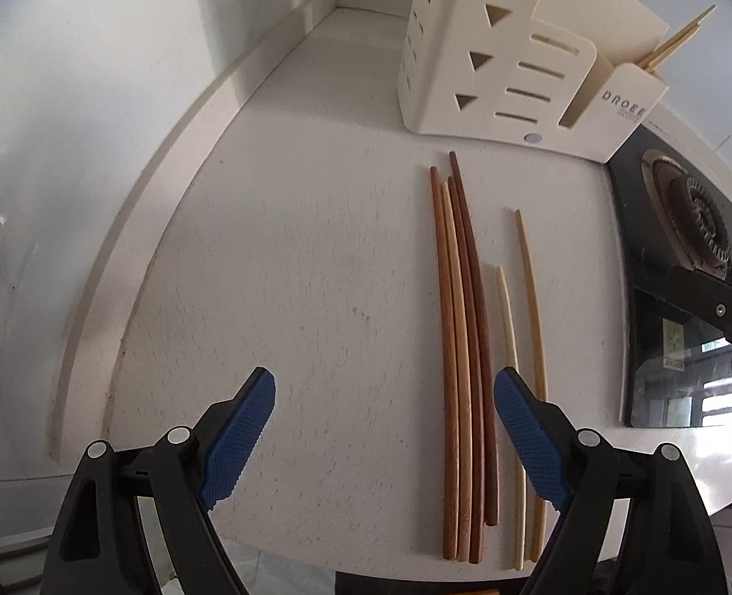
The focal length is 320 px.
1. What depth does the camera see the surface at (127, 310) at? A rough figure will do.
approx. 16 cm
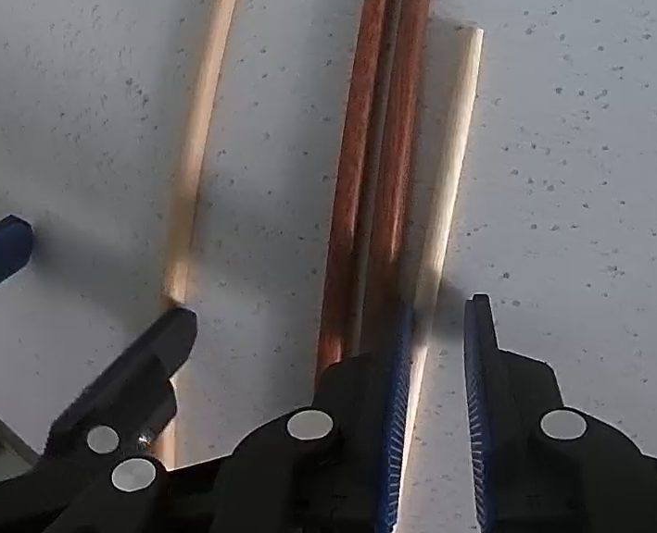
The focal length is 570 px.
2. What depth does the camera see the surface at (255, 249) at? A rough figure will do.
approx. 14 cm
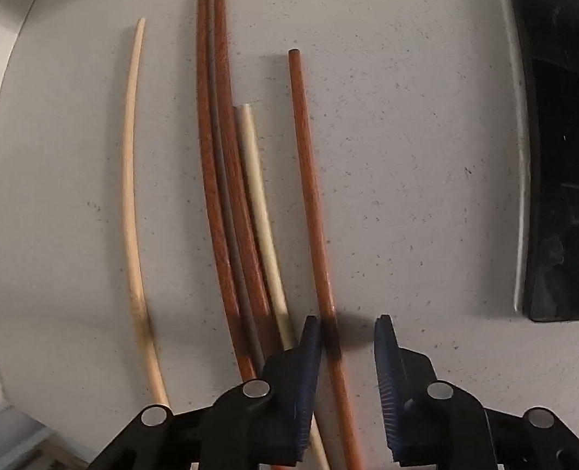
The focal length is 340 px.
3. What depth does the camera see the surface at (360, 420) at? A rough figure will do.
approx. 13 cm
